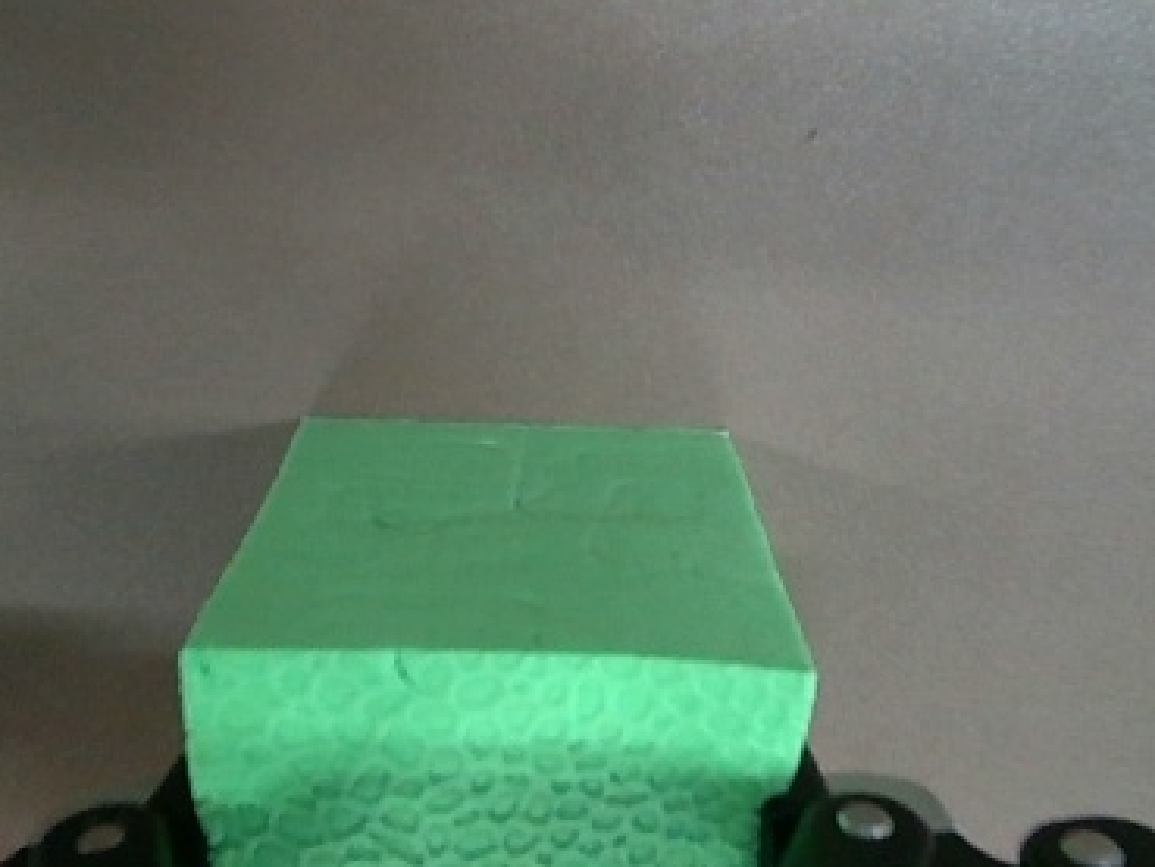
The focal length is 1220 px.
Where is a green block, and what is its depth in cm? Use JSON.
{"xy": [499, 680], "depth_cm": 11.2}
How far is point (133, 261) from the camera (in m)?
0.165
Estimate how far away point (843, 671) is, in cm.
18.1
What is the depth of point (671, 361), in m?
0.169
